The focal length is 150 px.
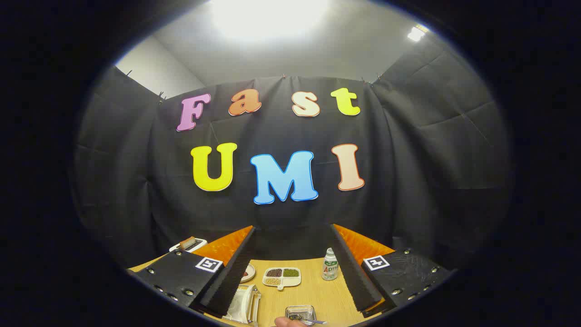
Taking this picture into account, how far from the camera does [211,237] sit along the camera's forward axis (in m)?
0.647

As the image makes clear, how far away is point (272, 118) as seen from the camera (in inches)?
28.36

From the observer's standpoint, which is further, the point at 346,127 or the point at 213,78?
the point at 213,78

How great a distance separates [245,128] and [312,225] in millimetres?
659

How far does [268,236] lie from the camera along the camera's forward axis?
68.0 centimetres

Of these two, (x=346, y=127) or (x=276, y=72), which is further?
(x=276, y=72)

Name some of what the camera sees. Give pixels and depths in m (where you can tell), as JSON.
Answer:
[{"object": "dish rack", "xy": [245, 305]}, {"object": "small clear basket", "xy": [300, 312]}, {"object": "white divided tray", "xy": [282, 277], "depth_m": 0.431}, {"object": "small plastic bottle", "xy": [329, 265], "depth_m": 0.389}, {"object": "table", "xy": [313, 290]}, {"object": "small round white dish", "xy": [249, 271], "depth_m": 0.469}]

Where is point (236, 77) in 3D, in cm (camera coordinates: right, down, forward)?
(-78.0, -140.6, 151.3)

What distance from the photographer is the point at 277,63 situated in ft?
4.432

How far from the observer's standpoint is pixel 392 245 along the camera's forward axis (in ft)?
2.046

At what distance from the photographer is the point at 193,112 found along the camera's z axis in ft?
2.211

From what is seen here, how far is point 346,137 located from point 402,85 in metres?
0.570

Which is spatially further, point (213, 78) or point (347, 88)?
point (213, 78)

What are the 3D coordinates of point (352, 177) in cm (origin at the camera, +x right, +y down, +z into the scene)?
(30.0, 5.0, 72.9)

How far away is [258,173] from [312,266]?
561 millimetres

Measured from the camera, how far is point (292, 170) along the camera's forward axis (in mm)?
707

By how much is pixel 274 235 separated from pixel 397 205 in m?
0.701

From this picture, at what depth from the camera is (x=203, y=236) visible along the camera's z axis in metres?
0.639
